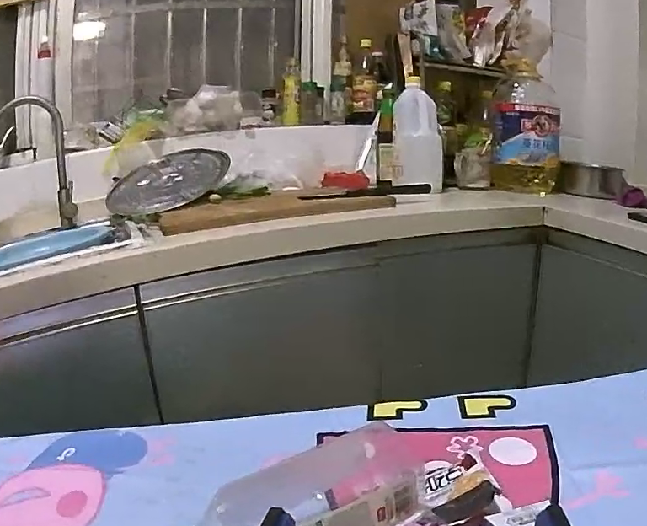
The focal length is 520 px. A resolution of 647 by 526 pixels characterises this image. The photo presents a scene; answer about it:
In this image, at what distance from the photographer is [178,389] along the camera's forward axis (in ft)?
2.376

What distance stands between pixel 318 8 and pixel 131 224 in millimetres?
837

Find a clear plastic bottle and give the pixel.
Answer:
(295, 506)

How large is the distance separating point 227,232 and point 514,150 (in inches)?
28.38

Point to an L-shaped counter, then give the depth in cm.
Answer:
(337, 244), 79.9 cm

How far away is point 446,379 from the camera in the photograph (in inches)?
37.45

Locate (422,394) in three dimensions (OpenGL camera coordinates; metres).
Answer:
(0.184, -0.244, -0.931)

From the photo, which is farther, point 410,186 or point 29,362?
point 410,186

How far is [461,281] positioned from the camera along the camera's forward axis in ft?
3.016

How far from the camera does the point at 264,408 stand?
31.12 inches

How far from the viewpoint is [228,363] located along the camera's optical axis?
75.3cm

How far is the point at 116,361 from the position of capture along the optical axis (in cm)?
67.9

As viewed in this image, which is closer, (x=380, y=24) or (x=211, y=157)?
(x=211, y=157)

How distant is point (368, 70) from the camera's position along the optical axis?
1370 millimetres

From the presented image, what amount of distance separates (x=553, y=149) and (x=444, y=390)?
63.9cm

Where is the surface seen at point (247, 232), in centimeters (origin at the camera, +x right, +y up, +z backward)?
(-11.0, 4.7, -74.6)

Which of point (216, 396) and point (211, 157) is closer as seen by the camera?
point (216, 396)

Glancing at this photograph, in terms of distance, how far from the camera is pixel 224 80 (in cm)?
136.2

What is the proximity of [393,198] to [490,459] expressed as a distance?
0.592 m
